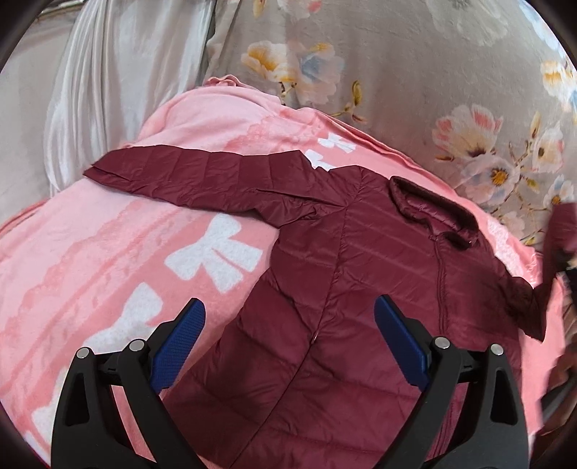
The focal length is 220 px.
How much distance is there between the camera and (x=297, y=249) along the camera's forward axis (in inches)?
10.62

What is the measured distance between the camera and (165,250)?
0.238m

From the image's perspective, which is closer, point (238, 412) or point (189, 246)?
point (238, 412)

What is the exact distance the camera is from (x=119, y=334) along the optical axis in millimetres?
154

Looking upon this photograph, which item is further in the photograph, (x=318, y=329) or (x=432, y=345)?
(x=318, y=329)

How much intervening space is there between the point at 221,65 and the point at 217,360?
699 mm

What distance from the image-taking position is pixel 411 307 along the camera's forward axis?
0.233m

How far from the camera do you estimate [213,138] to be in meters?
0.412

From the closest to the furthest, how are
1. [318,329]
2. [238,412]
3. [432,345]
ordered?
[432,345] → [238,412] → [318,329]

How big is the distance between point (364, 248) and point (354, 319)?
112 mm

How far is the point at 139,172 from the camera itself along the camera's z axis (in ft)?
1.029

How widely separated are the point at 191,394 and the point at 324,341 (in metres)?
0.129

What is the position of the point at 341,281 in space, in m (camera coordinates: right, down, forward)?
(0.062, 0.056, 0.248)

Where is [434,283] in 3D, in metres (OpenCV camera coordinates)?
(0.220, 0.074, 0.274)

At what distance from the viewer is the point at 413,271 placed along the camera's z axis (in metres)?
0.280

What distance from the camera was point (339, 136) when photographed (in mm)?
556

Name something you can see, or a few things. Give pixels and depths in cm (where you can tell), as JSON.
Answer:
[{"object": "grey floral curtain", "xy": [397, 72], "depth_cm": 36.7}, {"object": "white satin drape", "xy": [90, 90]}]

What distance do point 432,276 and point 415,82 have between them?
429mm
